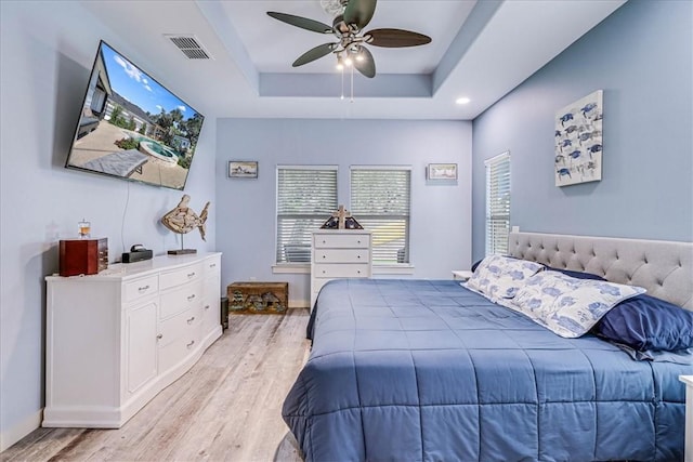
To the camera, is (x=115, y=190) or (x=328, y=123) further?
(x=328, y=123)

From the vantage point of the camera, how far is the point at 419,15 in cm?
287

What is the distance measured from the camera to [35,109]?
1.94 metres

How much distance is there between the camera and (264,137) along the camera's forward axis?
15.4 feet

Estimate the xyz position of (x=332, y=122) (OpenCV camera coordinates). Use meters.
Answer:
(-0.19, -1.55, 4.70)

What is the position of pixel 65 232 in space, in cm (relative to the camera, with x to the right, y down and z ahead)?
(-184, 1, 215)

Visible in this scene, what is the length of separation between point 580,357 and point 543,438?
405 mm

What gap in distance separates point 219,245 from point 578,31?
4595 millimetres

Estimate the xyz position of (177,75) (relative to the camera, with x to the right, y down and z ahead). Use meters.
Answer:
(-1.71, -1.58, 3.32)

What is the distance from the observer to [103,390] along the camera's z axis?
201 centimetres

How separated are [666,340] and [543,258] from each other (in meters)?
1.45

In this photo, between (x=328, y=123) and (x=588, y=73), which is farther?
(x=328, y=123)

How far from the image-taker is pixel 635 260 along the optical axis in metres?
2.01

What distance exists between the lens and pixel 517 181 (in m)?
3.52

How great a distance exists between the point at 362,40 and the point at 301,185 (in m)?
2.68

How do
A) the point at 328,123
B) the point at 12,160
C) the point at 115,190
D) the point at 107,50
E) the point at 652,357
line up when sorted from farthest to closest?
the point at 328,123 → the point at 115,190 → the point at 107,50 → the point at 12,160 → the point at 652,357

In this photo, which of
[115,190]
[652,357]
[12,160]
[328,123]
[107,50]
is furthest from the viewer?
[328,123]

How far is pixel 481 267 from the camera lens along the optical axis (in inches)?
119

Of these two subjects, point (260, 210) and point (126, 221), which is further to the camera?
point (260, 210)

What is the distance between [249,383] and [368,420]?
1.44m

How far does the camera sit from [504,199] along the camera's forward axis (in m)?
3.91

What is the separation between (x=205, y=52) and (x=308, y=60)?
96 cm

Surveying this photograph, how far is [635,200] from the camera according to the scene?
82.6 inches
